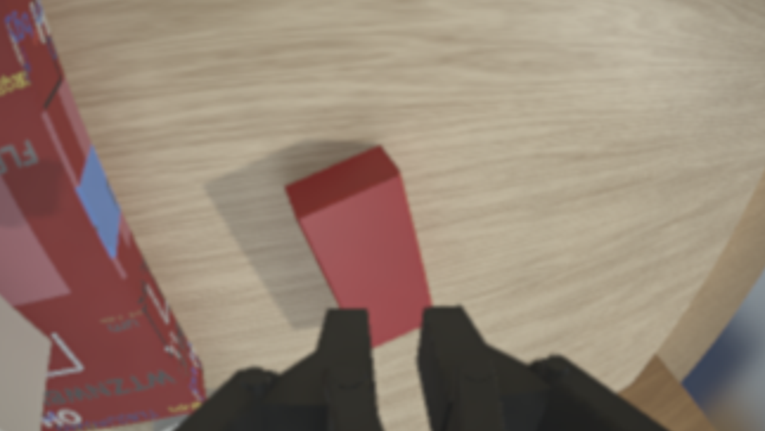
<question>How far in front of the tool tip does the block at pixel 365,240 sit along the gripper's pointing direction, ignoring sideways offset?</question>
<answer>Approx. 64 millimeters</answer>
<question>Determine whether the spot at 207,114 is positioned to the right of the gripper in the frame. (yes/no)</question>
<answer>No</answer>
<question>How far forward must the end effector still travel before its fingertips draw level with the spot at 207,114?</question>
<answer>Approx. 60 millimeters</answer>
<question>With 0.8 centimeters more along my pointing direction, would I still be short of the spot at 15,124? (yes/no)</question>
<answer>Yes</answer>
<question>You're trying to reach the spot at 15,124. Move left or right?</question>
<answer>Left</answer>
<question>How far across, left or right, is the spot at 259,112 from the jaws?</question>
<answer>36 millimeters left</answer>
